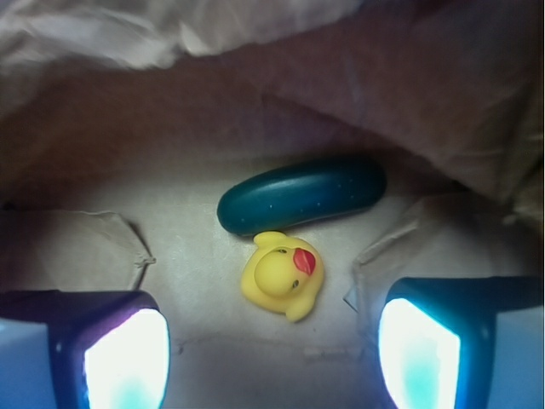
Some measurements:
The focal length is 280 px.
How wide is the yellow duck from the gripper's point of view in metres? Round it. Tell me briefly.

0.03 m wide.

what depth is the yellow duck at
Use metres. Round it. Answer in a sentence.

It's 0.11 m away.

